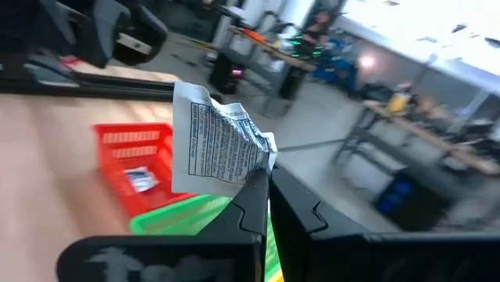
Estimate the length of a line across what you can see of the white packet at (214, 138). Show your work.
Real size: about 4.3 cm
Edges: (173, 138), (273, 140)
Size in the image = sqrt((273 - 173)^2 + (140 - 138)^2) = 100 px
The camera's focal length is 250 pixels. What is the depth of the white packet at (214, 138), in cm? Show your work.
Distance = focal length * real size / size in the image = 250 * 4.3 / 100 = 10.8 cm
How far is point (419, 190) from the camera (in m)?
2.193
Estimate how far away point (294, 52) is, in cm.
337.2
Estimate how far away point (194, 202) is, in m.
0.283
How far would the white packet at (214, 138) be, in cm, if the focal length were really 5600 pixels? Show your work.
Distance = focal length * real size / size in the image = 5600 * 4.3 / 100 = 240.8 cm
